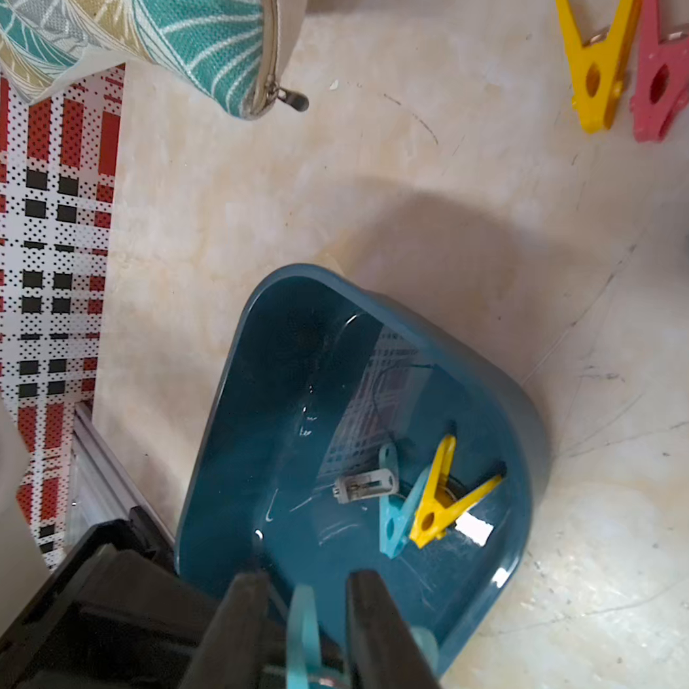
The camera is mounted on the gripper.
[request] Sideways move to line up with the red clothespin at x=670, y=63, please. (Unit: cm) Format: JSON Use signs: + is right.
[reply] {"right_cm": 12.1}
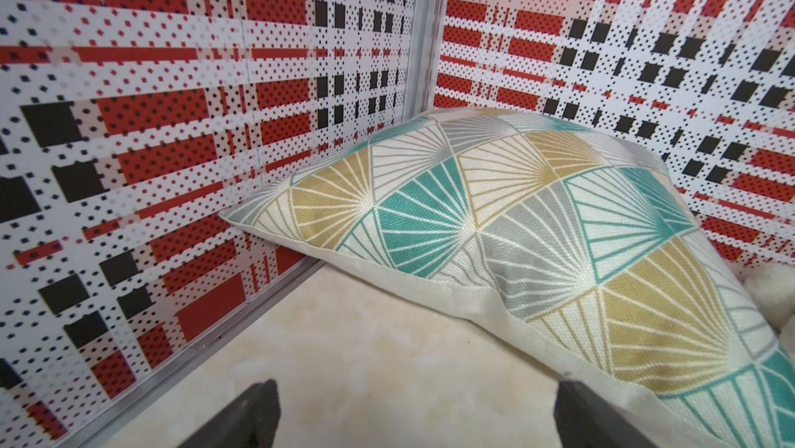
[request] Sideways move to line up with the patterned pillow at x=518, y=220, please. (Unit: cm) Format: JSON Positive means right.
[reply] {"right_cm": 6.8}
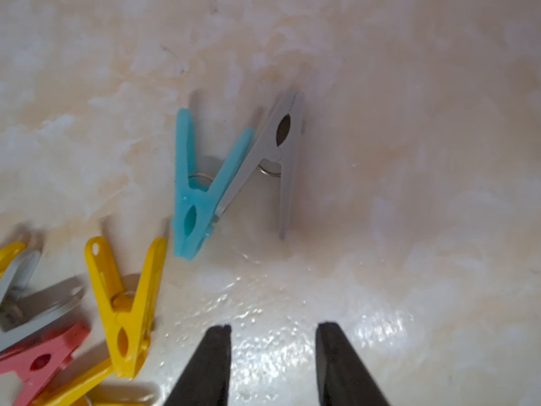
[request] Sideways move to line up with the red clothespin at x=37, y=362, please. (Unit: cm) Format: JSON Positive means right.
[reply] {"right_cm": -10.7}
